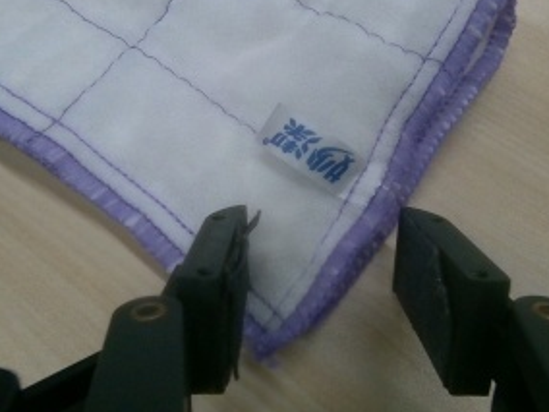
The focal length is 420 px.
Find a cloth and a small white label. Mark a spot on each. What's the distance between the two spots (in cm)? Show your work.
Cloth: pixel (128, 74), depth ≈ 13.3 cm
Small white label: pixel (296, 140), depth ≈ 12.2 cm
Offset in the image plane ≈ 5.8 cm
Depth offset = 13.3 - 12.2 = 1.1 cm
Total distance = sqrt(offset in the image plane^2 + depth offset^2) = sqrt(5.8^2 + 1.1^2) = 5.9 cm
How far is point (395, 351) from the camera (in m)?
0.11
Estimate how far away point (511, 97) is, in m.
0.13
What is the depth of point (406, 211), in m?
0.09
